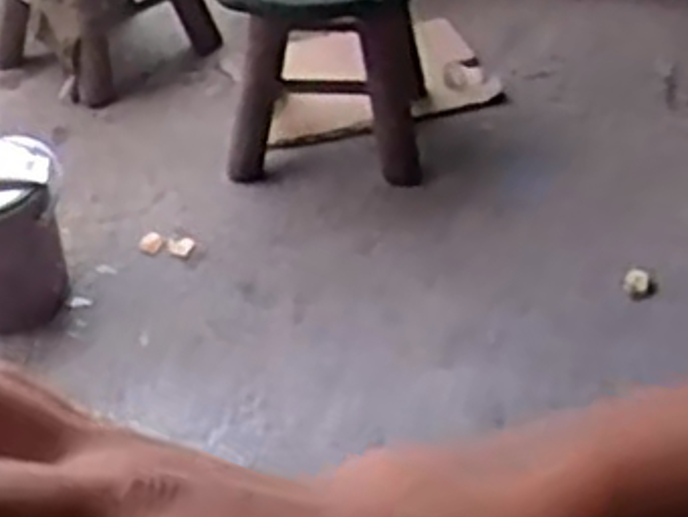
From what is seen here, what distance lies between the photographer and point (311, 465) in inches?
51.16

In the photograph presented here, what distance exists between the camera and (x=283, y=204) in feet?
5.16

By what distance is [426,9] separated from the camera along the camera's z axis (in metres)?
1.99

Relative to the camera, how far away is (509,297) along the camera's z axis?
1.42 meters

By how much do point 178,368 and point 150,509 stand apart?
3.742 ft

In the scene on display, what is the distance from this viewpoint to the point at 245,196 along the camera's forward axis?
5.256 ft

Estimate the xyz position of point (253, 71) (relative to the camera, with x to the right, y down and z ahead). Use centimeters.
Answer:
(-11.2, -23.0, 156.8)

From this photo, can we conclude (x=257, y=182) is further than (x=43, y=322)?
Yes

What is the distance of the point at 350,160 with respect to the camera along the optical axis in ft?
5.50

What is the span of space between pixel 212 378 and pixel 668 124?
30.51 inches

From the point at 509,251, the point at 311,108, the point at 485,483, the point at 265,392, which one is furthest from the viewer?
the point at 311,108

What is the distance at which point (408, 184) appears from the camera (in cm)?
166.3

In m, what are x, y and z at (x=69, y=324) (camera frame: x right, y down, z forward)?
(-0.305, 0.074, 1.415)

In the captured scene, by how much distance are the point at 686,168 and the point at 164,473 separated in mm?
1513

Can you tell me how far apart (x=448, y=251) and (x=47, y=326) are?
46.2 centimetres

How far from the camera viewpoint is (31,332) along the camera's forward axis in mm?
1366

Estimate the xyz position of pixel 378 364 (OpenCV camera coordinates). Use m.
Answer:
(0.035, 0.110, 1.367)

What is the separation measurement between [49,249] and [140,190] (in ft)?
0.84

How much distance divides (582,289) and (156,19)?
0.82 m

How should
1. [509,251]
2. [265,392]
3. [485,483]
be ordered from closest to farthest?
[485,483]
[265,392]
[509,251]

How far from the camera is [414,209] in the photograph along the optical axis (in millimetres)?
1589

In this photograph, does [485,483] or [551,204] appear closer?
[485,483]

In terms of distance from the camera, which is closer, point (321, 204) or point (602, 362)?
point (602, 362)
